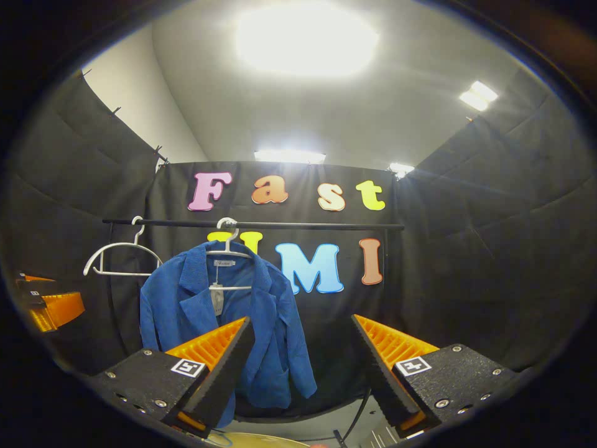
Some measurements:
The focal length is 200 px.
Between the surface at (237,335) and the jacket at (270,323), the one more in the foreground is the surface at (237,335).
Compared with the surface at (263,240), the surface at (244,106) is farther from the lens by 0.8 m.
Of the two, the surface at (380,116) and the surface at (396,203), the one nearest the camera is the surface at (396,203).
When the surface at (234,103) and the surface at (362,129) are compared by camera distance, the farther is the surface at (362,129).
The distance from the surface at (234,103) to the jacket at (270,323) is 2.4 m.
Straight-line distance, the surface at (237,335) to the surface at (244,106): 2.5 m.
